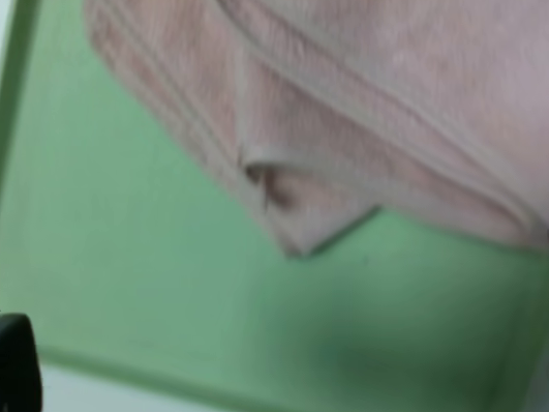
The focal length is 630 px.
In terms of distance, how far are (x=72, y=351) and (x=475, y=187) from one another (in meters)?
0.206

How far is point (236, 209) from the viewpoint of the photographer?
0.298 meters

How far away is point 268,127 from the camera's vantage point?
0.286 metres

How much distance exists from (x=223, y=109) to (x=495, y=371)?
0.585 feet

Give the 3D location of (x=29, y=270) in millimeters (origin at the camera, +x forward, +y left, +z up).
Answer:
(305, 118, -31)

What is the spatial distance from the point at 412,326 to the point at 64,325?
0.168 metres

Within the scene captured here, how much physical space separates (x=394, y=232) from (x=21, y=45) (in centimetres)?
19.3

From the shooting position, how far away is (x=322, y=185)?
293 millimetres

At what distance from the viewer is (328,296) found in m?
0.302

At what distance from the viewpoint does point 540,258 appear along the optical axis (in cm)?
29.7

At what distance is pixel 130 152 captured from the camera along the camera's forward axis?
29.5 centimetres

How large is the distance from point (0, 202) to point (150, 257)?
0.076 m

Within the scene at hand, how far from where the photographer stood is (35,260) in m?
0.304

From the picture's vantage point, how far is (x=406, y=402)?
30.8 cm

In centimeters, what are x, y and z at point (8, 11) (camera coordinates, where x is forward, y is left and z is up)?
(28.4, 12.0, 8.8)

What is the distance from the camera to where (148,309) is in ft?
1.002

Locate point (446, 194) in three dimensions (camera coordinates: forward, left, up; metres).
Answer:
(0.293, -0.079, 0.006)

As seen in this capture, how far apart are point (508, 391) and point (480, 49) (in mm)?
161
